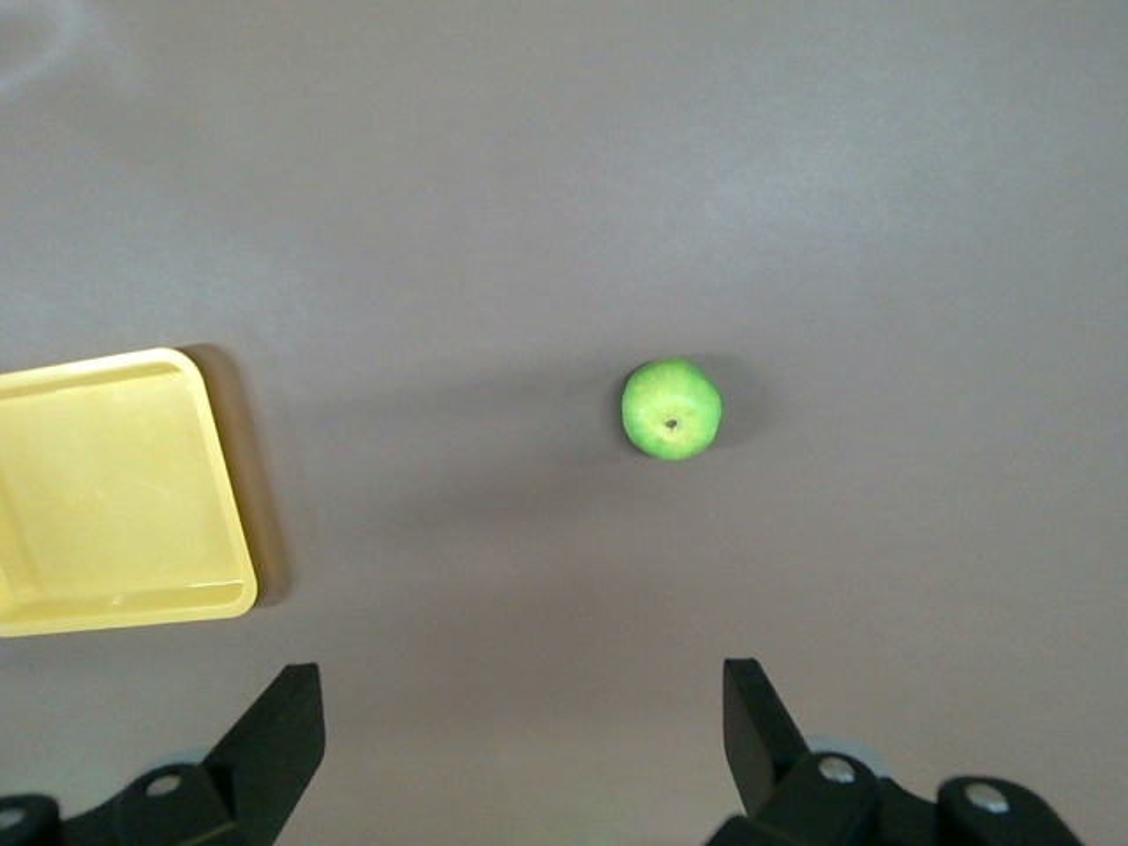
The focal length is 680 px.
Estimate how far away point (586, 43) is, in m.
0.521
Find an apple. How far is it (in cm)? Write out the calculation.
Location: (672, 404)
Opposite edges: (672, 358), (672, 459)
Span in pixels = 459 - 358 = 101 px
Real span: about 7.7 cm
Depth = focal length * real span / span in pixels = 680 * 7.7 / 101 = 51.8 cm
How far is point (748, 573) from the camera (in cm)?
59.5
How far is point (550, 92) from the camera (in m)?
0.533
